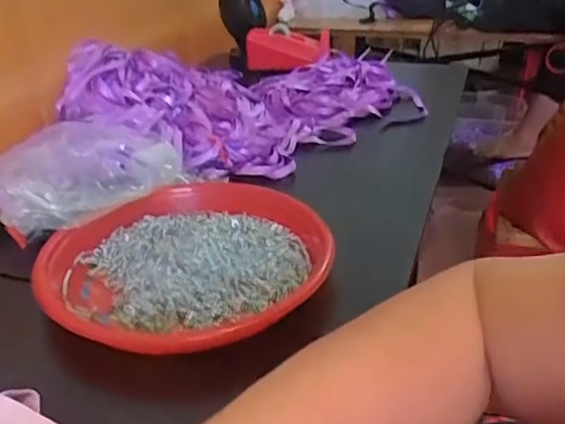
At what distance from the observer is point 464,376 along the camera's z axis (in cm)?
32.5

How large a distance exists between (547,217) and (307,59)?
514mm

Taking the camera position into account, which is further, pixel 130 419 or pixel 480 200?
pixel 480 200

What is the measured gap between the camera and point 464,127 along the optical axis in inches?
81.68

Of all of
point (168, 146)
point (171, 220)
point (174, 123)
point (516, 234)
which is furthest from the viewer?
point (516, 234)

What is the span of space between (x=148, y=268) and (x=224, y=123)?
24.6 cm

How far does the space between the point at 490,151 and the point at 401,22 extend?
75.4 centimetres

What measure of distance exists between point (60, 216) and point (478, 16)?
3.850 ft

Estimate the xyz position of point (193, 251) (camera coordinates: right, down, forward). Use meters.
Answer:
(-0.073, 0.033, 0.499)

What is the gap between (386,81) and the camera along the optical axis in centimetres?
92.8

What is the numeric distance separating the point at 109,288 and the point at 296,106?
0.426m

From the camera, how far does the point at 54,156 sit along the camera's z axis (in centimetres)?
57.3

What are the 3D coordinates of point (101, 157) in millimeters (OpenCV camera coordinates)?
(-183, -55, 610)

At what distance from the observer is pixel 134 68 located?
84.2 cm

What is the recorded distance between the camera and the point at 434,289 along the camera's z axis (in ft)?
1.162

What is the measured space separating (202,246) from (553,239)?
813 millimetres

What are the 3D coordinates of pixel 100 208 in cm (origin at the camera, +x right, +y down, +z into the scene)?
(-16.0, -0.3, 53.3)

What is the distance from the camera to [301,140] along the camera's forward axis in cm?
75.1

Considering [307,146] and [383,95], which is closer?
[307,146]

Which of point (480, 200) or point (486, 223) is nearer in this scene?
point (486, 223)

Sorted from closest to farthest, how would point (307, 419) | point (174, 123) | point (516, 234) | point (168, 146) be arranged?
point (307, 419) < point (168, 146) < point (174, 123) < point (516, 234)

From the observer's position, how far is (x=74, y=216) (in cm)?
53.1

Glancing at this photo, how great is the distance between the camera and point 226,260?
49.7 centimetres
